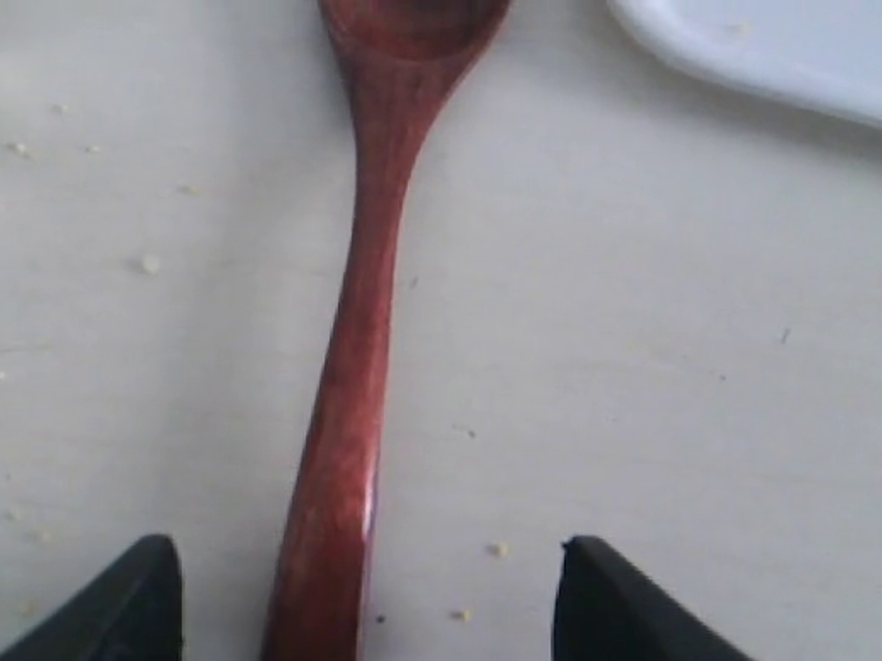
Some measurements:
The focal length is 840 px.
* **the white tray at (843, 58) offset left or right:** 10 cm right.
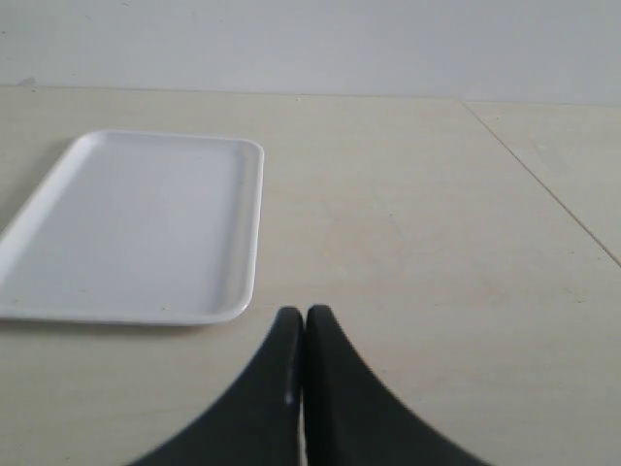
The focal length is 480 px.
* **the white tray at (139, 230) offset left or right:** 14 cm left.
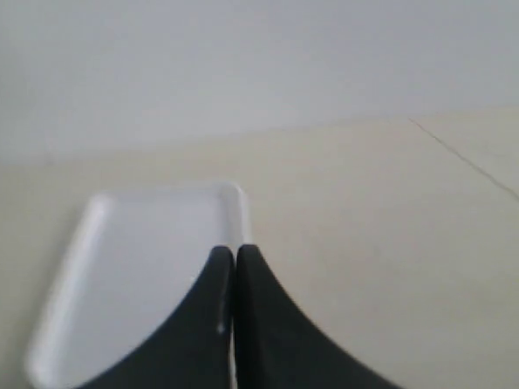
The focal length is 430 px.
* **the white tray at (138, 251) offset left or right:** 11 cm left.
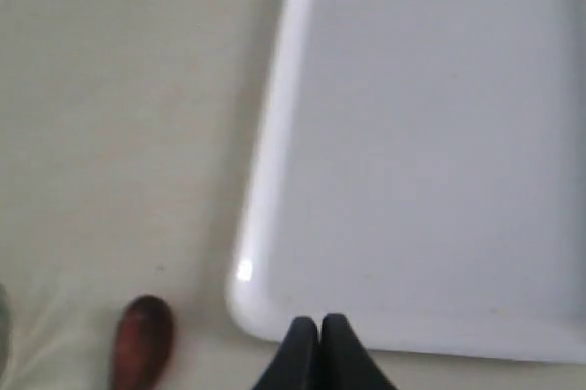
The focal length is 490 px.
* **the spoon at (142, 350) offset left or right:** 9 cm left.
